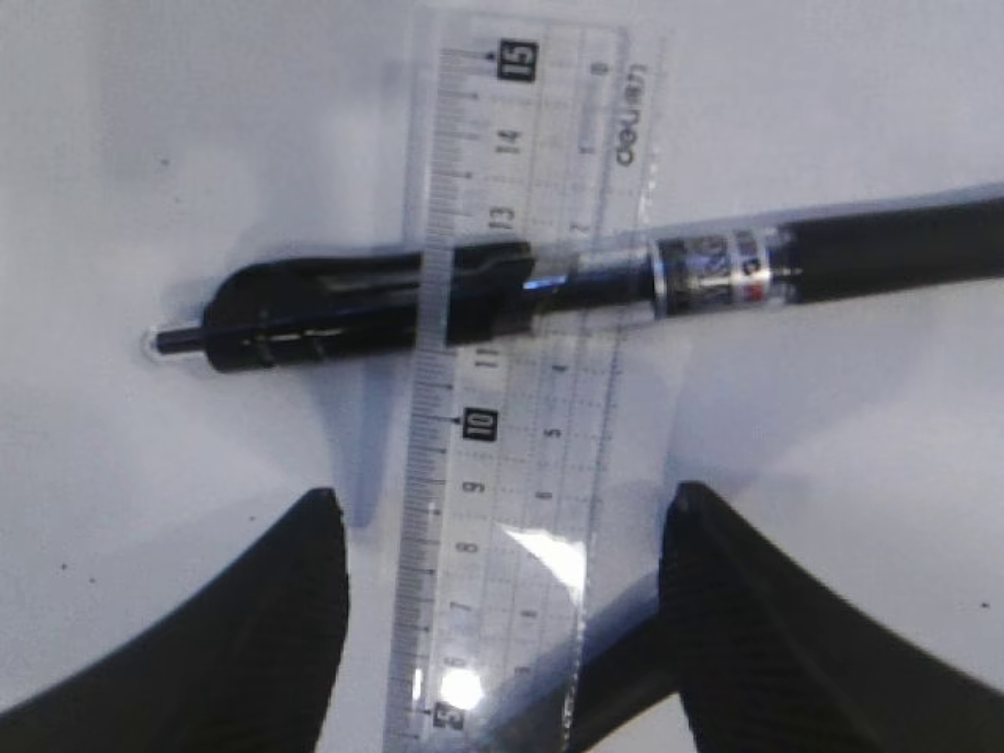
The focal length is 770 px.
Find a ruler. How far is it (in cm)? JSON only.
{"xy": [535, 109], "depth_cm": 10.5}
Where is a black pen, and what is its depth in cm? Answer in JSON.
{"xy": [294, 309], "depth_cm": 11.1}
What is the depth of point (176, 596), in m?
0.136
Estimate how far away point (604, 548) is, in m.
0.127
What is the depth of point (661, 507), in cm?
12.5
